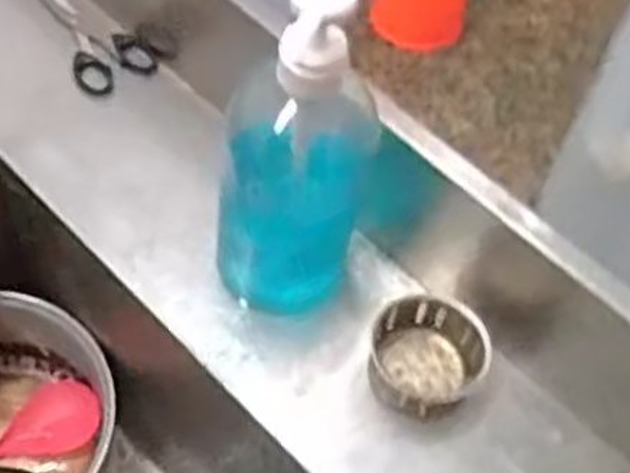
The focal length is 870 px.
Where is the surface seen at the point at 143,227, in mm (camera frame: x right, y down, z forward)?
(-128, -7, 642)

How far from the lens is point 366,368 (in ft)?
1.906

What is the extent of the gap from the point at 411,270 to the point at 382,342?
0.053 meters

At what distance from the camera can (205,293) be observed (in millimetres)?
606

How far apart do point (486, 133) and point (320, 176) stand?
0.195 metres

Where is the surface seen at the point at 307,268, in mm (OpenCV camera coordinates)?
(-5, 22, 586)

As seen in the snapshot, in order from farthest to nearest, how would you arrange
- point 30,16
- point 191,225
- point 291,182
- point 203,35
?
point 203,35 > point 30,16 > point 191,225 > point 291,182

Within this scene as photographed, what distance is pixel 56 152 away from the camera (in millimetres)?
664

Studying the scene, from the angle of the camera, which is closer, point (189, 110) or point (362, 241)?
point (362, 241)

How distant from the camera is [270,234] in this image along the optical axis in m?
0.570

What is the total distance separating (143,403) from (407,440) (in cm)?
34.6

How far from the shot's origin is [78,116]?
68.6 cm

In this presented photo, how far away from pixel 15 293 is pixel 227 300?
27.6 centimetres

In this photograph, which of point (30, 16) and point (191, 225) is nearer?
point (191, 225)

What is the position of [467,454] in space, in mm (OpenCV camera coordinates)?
(97, 140, 565)

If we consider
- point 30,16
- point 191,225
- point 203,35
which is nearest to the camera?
point 191,225

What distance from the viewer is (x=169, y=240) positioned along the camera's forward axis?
0.637 m

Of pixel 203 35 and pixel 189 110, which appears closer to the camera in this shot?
pixel 189 110

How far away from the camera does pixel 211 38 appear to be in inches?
31.69

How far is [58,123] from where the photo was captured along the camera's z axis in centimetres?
67.9

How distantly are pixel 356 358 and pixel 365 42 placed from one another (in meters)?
0.274

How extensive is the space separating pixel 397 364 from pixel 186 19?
1.294ft

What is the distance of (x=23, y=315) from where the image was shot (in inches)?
30.50
